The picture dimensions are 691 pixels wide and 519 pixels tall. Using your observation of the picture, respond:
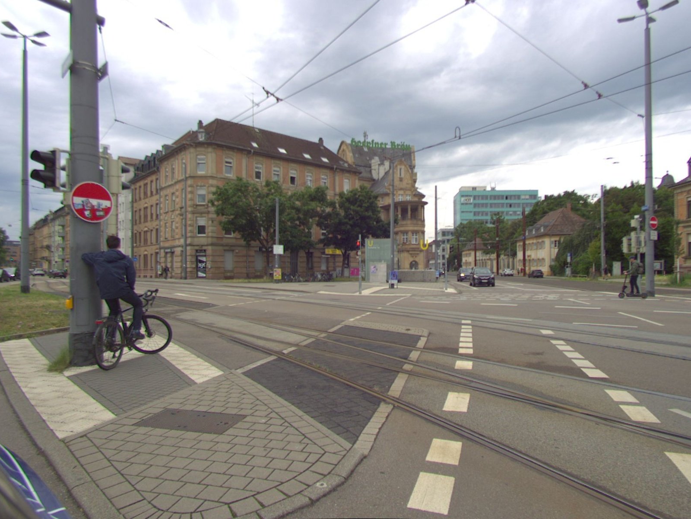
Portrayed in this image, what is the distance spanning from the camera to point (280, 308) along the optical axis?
15.7 metres

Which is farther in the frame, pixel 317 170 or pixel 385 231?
pixel 317 170

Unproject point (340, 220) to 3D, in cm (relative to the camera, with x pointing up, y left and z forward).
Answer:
(440, 54, 5070)

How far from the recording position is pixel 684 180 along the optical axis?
4752cm

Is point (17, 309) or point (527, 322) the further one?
point (17, 309)

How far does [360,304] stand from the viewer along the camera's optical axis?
58.8 ft

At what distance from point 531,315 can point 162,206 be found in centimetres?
5425

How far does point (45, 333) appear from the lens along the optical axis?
956 cm

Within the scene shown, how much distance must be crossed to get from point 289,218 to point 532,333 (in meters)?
38.5

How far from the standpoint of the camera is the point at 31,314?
12.9 meters

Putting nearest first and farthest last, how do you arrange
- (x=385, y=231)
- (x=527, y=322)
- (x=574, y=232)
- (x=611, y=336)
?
(x=611, y=336) → (x=527, y=322) → (x=385, y=231) → (x=574, y=232)

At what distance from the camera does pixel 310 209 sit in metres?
47.1

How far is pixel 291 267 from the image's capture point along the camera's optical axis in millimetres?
57446

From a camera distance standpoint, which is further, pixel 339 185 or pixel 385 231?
pixel 339 185

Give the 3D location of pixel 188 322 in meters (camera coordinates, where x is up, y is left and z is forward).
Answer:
(-1.67, 4.24, 11.91)

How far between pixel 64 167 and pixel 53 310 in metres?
9.79

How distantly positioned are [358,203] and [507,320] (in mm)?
40321

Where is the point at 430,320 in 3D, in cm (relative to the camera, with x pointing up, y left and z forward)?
(-165, -238, 1201)

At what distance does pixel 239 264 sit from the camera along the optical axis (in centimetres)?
5230

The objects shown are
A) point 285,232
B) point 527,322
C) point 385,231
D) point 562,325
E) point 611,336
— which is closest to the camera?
point 611,336

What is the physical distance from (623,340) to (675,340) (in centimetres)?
113

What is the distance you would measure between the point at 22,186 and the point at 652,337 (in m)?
29.5

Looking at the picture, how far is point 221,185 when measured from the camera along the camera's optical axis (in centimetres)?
5096
